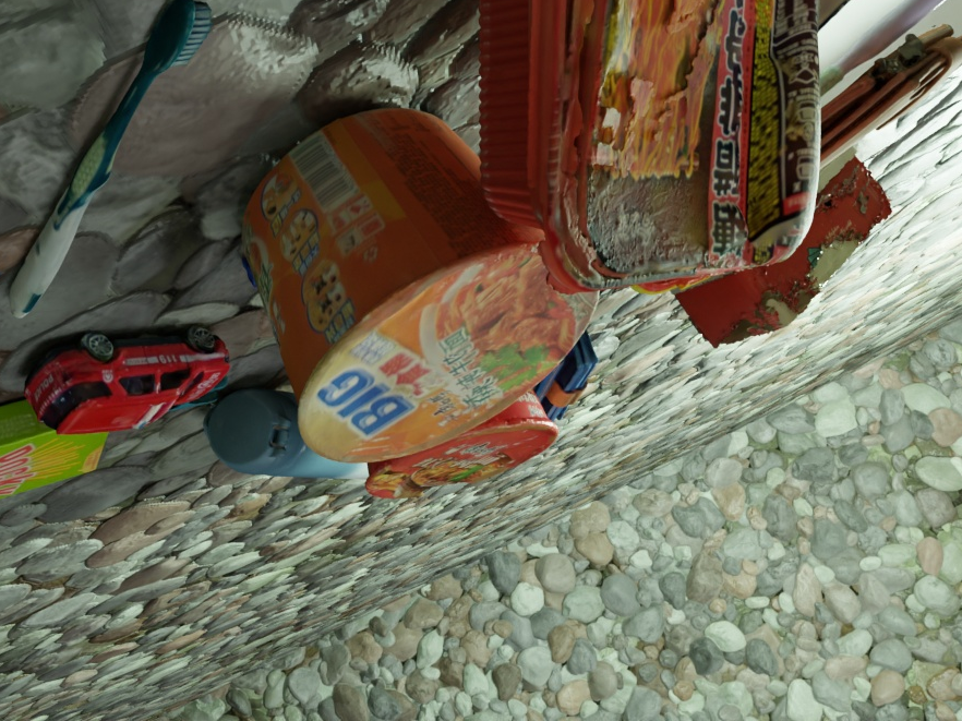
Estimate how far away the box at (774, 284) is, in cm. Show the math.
Edges: (700, 333), (882, 186)
Physical size ≈ 17.6 cm
Apparent size = √((882 - 700)² + (333 - 186)²) = 234 px
Focal length ≈ 1000 px
Depth = focal length × physical size / apparent size = 1000 × 17.6 / 234 = 75.2 cm
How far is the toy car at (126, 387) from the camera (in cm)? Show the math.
Edges: (25, 386), (229, 369)
Physical size ≈ 11.5 cm
Apparent size = √((229 - 25)² + (386 - 369)²) = 205 px
Depth = focal length × physical size / apparent size = 1000 × 11.5 / 205 = 56.1 cm
